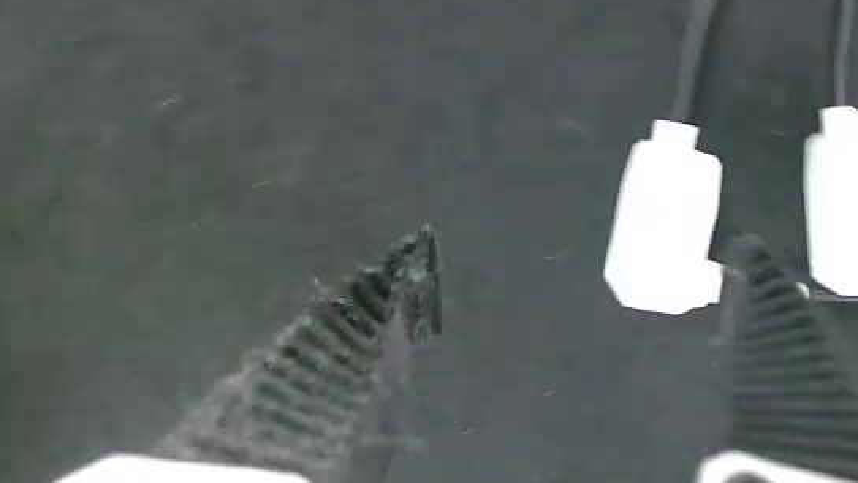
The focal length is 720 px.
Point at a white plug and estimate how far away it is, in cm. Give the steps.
Position in the image: (664, 224)
Endpoints: (663, 121), (663, 312)
Size in pixels = 312 - 121 = 191 px
Physical size ≈ 6.0 cm
Depth = focal length · physical size / size in pixels = 720 · 6.0 / 191 = 22.6 cm
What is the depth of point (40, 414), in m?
0.240
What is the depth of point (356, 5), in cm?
22.7
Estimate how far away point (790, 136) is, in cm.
24.1
